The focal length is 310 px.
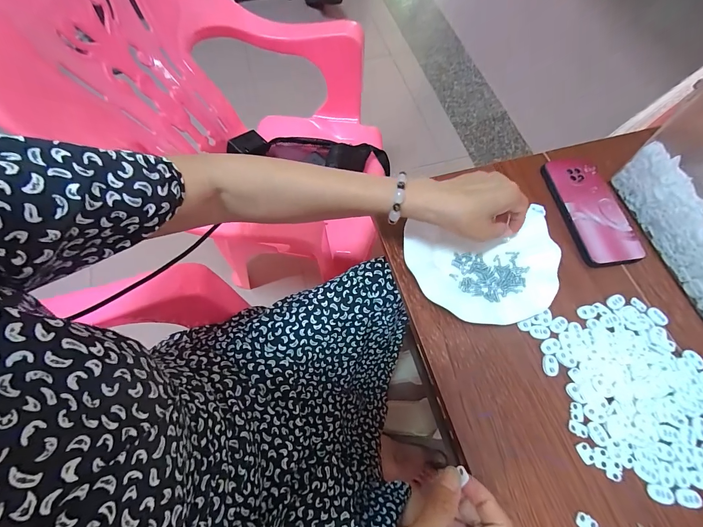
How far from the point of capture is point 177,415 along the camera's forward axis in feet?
0.806

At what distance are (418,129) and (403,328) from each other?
964 mm

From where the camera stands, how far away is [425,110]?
1238mm

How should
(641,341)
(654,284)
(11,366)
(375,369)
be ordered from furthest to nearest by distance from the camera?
(375,369) > (654,284) > (641,341) > (11,366)

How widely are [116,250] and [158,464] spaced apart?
0.542 feet

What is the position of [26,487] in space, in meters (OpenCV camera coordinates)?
(-0.163, 0.113, 0.156)

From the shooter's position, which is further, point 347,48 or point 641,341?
point 347,48

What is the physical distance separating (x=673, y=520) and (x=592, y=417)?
106mm

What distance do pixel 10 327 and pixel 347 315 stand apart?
356 millimetres

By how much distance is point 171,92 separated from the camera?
0.579m

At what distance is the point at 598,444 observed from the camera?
316 mm

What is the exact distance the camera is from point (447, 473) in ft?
0.866

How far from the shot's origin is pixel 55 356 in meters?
0.181

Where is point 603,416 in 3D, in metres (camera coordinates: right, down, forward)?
(0.264, 0.160, 0.324)

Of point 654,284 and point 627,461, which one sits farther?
point 654,284

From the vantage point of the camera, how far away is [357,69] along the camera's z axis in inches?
28.62

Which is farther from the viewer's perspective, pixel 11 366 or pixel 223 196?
pixel 223 196

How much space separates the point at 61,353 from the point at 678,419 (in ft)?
1.788

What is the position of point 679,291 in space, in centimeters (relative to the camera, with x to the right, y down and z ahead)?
(42.2, 3.6, 39.8)

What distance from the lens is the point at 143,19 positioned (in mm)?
515

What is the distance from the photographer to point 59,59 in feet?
1.398

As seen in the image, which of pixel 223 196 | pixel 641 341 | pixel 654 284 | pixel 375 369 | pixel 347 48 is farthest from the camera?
pixel 347 48

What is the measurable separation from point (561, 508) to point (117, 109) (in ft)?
2.522
